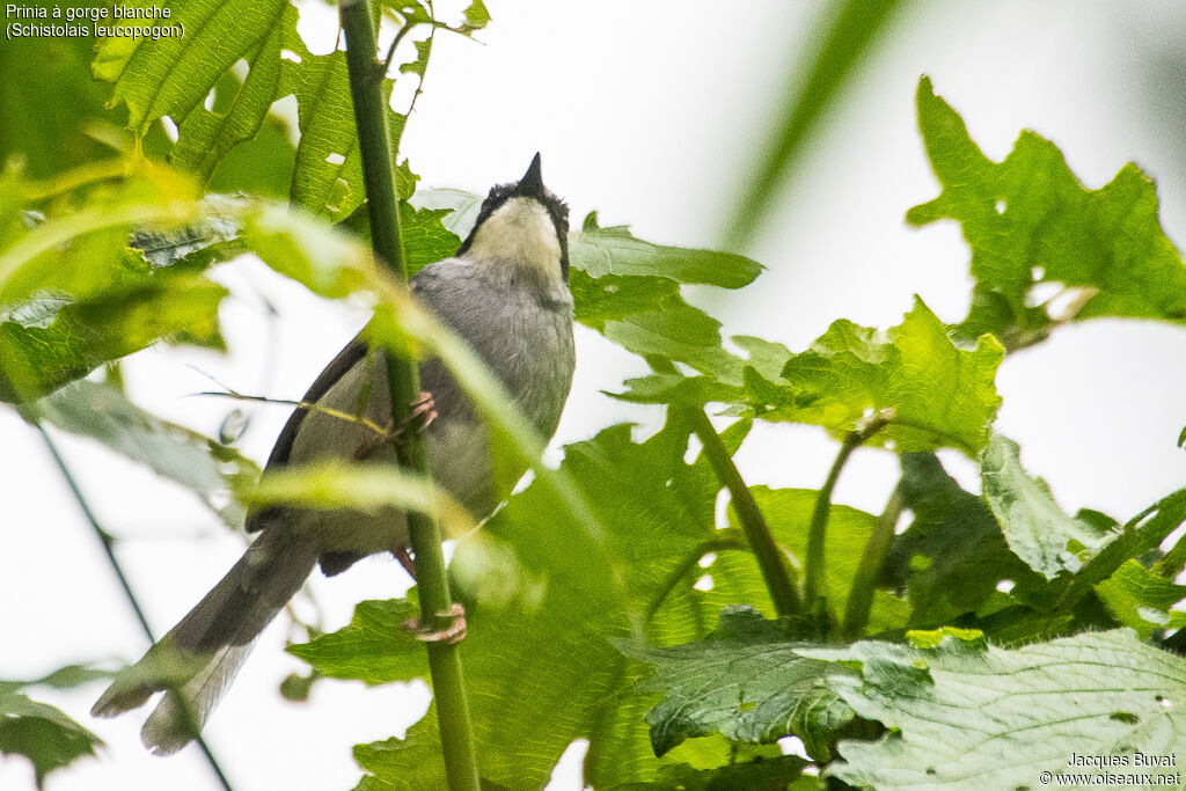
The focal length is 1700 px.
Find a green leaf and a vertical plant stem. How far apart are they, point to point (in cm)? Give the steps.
Green leaf: at (895, 383), depth ≈ 29.0 cm
Vertical plant stem: at (741, 505), depth ≈ 29.1 cm
Offset across the image ≈ 3.3 cm
Depth offset = 29.1 - 29.0 = 0.1 cm
Straight-line distance = √(offset across the image² + depth offset²) = √(3.3² + 0.1²) = 3.3 cm
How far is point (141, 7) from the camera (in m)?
0.271
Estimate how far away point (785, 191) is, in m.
0.137
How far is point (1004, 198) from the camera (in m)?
0.322
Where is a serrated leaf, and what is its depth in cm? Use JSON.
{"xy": [637, 290], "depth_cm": 28.4}
